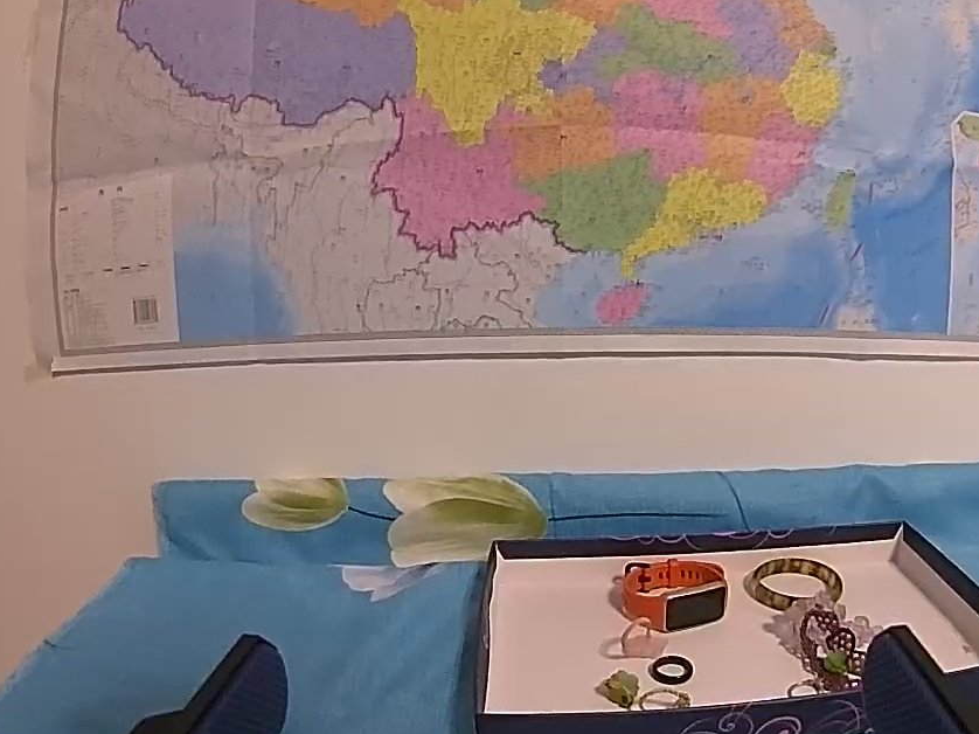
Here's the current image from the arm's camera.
Locate a large map and estimate the distance from the camera (mm). (Use 'not visible' if it's out of view.)
(555, 44), 474 mm

What gripper opening do I need for the orange smartwatch, in mm? Leave out the unit. (Use 'not visible' if it's out of view.)
64

